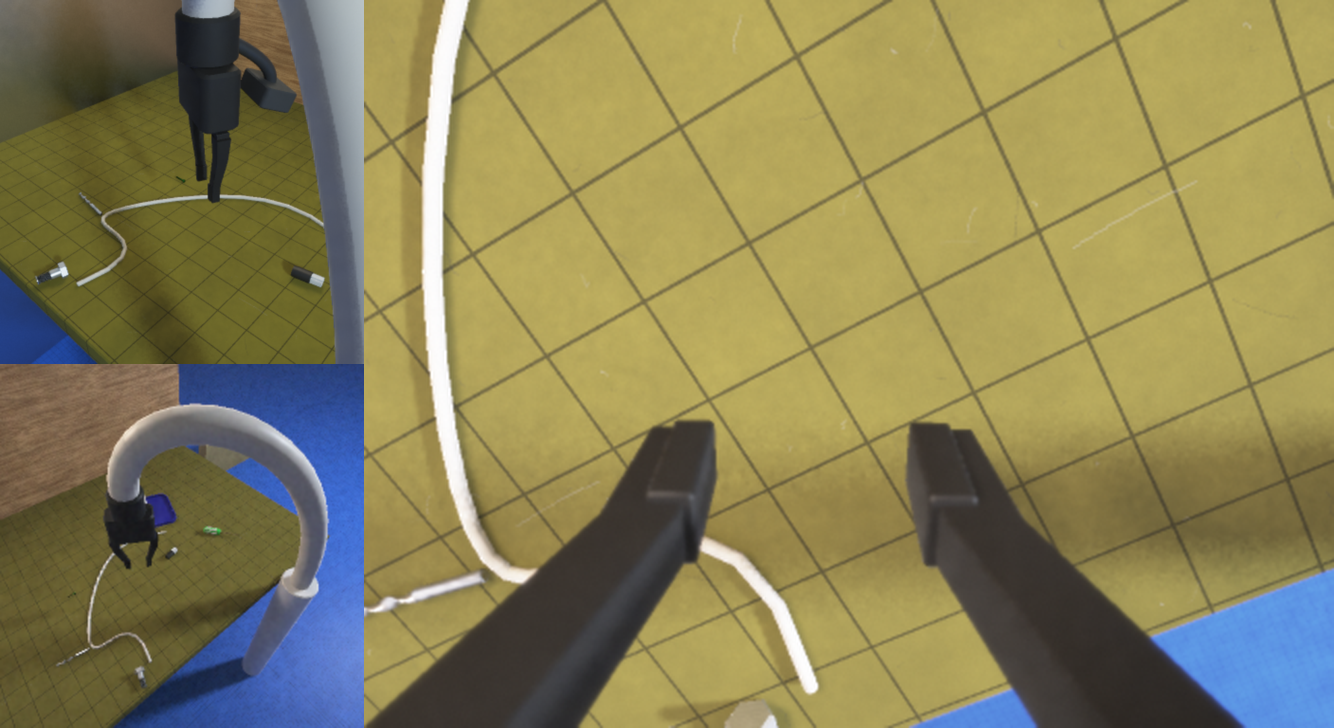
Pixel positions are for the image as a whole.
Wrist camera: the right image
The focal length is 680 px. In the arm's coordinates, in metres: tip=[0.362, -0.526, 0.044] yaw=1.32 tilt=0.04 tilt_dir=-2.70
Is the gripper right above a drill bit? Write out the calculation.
Drill bit: pixel (416, 594)
Where the gripper would land: (822, 281)
Error right in the image ~ -0.162 m
Error up in the image ~ -0.132 m
Image right, in the arm's axes = (cos(yaw), sin(yaw)) = (cos(1.32), sin(1.32)) = (0.248, 0.969)
Image up, in the arm's axes = (-sin(yaw), cos(yaw)) = (-0.969, 0.248)
Move = error right * image right + error up * image up = -0.162 * (0.248, 0.969) + (-0.132) * (-0.969, 0.248) = (0.088, -0.190) m
New position = tip + move = (0.362, -0.526) + (0.088, -0.190) = (0.450, -0.716) m
Length of the move = sqrt(0.088**2 + (-0.190)**2) = 0.209 m
Lined up (within 0.02 m)? 0.209 >= 0.02, so no
